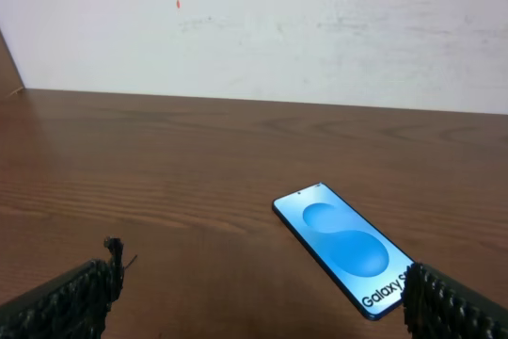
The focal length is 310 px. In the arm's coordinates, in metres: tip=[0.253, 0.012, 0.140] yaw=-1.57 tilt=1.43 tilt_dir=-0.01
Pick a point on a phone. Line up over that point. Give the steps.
Phone: at (364, 263)
Going straight down, the gripper lands: below the image
Error right in the image ≈ 0.099 m
Error up in the image ≈ 0.120 m
Image right, in the arm's axes = (cos(yaw), sin(yaw)) = (cos(-1.57), sin(-1.57)) = (0.001, -1.000)
Image up, in the arm's axes = (-sin(yaw), cos(yaw)) = (1.000, 0.001)
Move = error right × image right + error up × image up = 0.099 × (0.001, -1.000) + 0.120 × (1.000, 0.001) = (0.120, -0.099) m
New position = tip + move = (0.253, 0.012) + (0.120, -0.099) = (0.373, -0.087) m
Length of the move = √(0.120² + (-0.099)²) = 0.156 m
Already lined up (within 0.02 m)? 0.156 ≥ 0.02, so no
